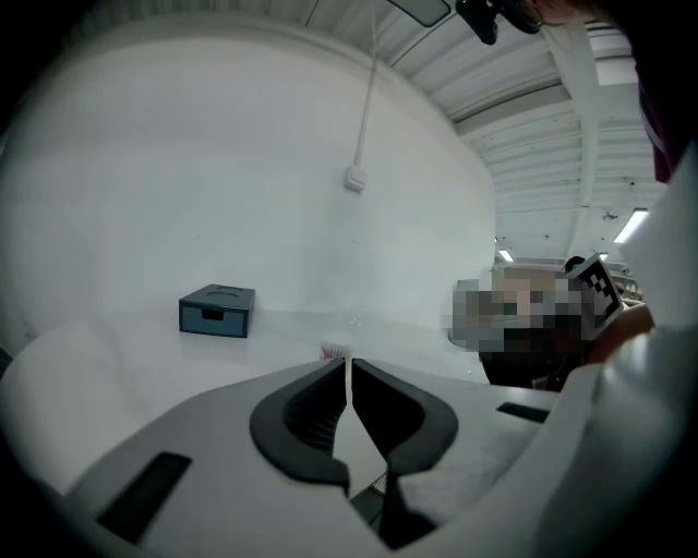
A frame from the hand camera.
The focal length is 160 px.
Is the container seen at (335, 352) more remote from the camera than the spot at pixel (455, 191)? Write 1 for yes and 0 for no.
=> 0
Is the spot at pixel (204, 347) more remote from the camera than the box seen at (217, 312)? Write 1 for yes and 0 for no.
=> 0
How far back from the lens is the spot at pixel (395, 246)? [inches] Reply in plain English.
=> From the lens, the spot at pixel (395, 246) is about 31.1 in away.
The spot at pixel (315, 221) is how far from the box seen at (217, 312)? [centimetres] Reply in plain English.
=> The 3D distance between the box seen at (217, 312) and the spot at pixel (315, 221) comes to 44.9 cm.
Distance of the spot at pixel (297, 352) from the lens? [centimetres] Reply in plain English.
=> The distance from the camera to the spot at pixel (297, 352) is 31.6 cm.
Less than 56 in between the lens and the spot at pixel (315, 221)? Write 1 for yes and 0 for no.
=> 1
